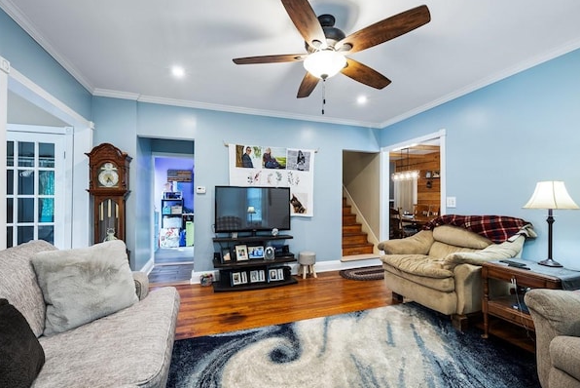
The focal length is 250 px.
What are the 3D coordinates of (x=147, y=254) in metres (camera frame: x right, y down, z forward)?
(-2.33, 1.00, 4.08)

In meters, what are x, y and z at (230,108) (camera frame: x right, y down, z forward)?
(-0.87, -1.22, 3.67)

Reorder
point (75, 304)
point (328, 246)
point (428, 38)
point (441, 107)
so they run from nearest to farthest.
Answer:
point (75, 304) → point (428, 38) → point (441, 107) → point (328, 246)

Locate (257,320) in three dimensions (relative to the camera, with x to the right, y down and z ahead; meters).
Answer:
(-0.32, 1.22, 2.43)

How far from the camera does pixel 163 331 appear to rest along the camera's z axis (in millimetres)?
1302

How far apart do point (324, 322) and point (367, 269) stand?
2.10 metres

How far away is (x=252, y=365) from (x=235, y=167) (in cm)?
252

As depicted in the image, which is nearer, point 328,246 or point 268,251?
point 268,251

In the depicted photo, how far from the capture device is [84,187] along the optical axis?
294 cm

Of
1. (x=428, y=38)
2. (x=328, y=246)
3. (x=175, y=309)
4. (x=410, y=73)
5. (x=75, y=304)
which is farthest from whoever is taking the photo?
(x=328, y=246)

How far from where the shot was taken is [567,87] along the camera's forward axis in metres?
2.28

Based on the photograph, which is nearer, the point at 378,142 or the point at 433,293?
the point at 433,293

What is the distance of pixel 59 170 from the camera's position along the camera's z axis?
289cm

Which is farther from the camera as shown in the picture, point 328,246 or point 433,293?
point 328,246

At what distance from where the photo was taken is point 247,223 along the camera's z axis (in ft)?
11.7

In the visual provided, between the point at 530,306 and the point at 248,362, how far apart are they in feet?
5.91

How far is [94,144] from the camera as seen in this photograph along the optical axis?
3.10 meters

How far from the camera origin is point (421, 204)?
710 cm

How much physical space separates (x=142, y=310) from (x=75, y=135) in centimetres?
259

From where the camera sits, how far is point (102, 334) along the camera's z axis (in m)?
1.26

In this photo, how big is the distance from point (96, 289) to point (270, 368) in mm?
1201

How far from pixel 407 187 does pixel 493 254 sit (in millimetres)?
5938

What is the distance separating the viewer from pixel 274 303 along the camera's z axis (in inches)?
112
